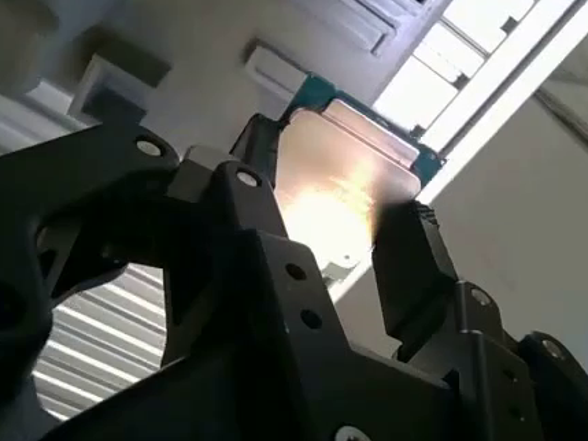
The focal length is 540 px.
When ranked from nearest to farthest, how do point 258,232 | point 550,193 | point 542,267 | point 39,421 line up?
point 39,421
point 258,232
point 550,193
point 542,267

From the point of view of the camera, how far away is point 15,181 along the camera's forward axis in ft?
0.271

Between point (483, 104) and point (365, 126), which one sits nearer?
point (365, 126)

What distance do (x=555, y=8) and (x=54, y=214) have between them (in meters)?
0.298

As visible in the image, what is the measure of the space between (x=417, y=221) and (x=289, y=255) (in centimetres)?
5.9

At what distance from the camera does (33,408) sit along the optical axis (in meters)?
0.066

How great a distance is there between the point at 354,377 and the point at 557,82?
4.083 feet

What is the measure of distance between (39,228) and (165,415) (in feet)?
0.109

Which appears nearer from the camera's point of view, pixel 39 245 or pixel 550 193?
pixel 39 245

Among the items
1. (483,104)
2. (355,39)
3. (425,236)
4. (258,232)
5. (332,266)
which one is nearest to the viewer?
(258,232)

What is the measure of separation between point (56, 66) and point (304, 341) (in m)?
0.293

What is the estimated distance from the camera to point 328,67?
0.990ft

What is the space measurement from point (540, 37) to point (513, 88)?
1.24 inches

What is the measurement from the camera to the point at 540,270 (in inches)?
55.40

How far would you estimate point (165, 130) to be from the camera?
329 millimetres

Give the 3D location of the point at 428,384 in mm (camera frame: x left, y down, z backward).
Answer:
(-21, 26, -86)

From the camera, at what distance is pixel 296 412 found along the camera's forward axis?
0.064 metres

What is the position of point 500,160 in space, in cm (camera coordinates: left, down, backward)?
(-48.3, -13.9, -123.6)

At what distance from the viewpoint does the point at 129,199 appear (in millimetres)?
102

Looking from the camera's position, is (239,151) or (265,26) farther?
(265,26)

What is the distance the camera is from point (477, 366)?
0.289 ft

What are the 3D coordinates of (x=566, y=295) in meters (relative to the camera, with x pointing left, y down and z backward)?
(-0.748, 0.205, -1.451)

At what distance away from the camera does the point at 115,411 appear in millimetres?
64
